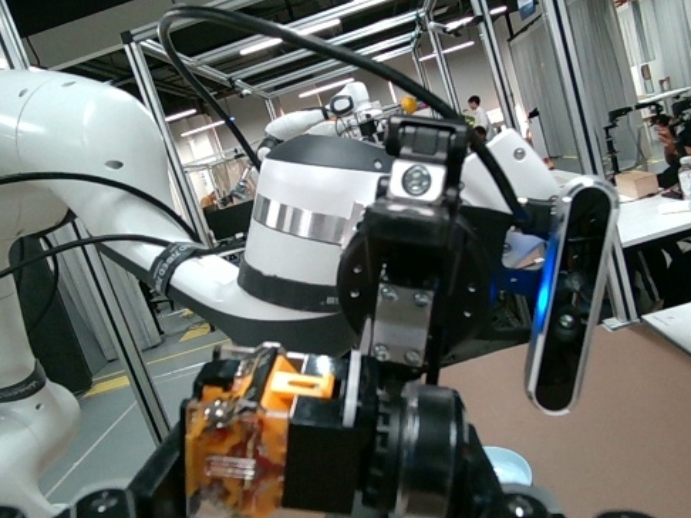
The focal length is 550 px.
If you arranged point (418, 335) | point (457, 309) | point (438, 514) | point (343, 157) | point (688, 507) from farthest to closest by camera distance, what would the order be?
point (688, 507) → point (343, 157) → point (457, 309) → point (418, 335) → point (438, 514)

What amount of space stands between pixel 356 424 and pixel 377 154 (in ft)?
0.686

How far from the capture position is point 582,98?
114.4 centimetres

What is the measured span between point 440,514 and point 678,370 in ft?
3.459

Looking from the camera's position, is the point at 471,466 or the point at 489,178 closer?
the point at 471,466

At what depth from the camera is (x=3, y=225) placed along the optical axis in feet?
1.817

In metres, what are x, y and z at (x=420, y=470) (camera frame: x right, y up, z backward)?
(0.017, -0.048, -0.125)

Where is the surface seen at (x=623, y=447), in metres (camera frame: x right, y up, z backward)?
(0.431, -0.292, -0.837)

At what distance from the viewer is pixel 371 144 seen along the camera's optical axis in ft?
1.034

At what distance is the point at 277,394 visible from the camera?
13.0 centimetres

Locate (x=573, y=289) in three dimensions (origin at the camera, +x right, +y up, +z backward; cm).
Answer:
(9.9, -1.3, -23.4)

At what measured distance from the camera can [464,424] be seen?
0.446 feet

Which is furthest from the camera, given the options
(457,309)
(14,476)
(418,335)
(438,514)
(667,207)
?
(667,207)

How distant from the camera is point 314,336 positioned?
12.73 inches

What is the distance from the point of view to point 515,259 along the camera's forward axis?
24.9cm

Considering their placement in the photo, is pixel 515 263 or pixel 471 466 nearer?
pixel 471 466

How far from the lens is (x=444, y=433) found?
130mm

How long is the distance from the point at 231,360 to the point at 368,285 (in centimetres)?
7.9

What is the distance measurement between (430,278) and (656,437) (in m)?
0.828

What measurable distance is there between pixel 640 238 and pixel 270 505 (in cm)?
205.5

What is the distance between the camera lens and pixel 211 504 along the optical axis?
0.427 ft

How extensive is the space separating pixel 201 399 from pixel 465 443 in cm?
6.5

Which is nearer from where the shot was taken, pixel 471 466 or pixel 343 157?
pixel 471 466
